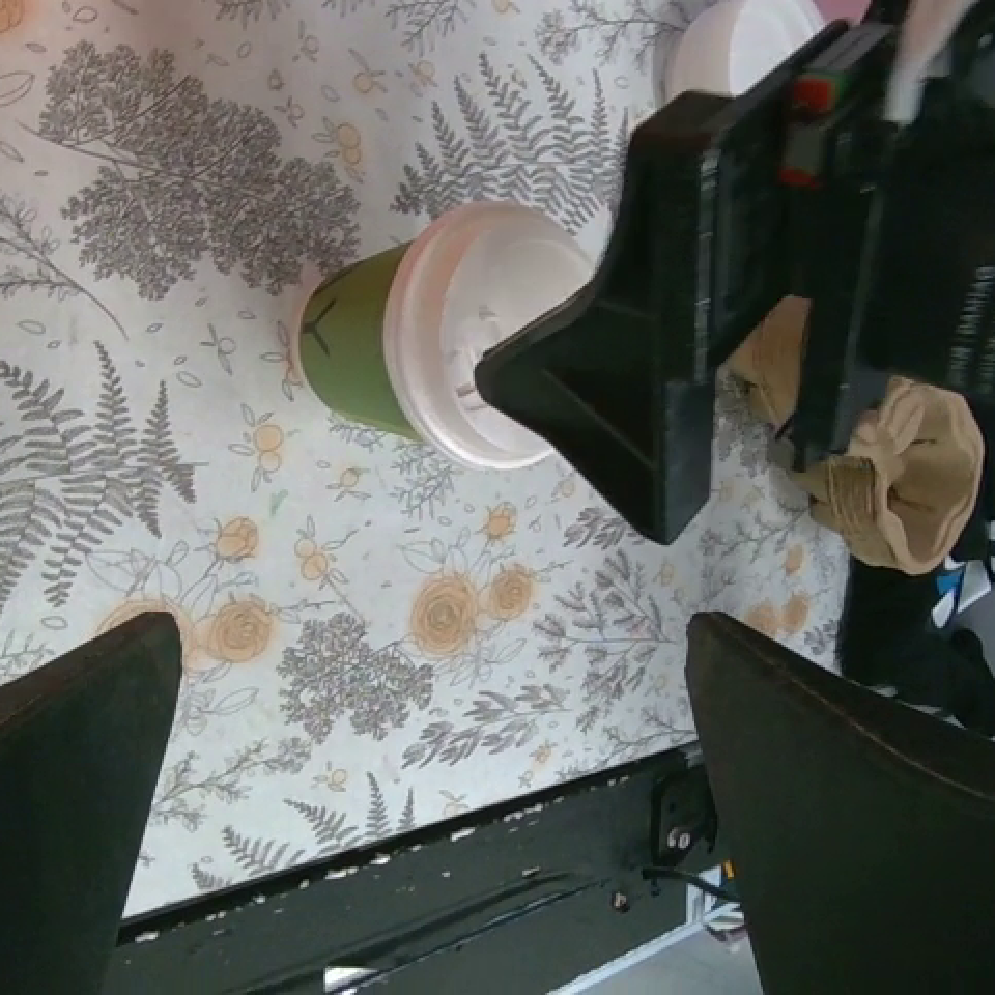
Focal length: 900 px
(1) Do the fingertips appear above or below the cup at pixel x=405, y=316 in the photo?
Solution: The fingertips appear below the cup at pixel x=405, y=316 in the photo.
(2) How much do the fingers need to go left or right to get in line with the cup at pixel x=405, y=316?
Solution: Estimate: 0.5in left.
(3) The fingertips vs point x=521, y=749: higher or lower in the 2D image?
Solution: The fingertips are higher in the 2D image.
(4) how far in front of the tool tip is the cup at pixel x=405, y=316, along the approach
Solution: About 5.6in, forward only.
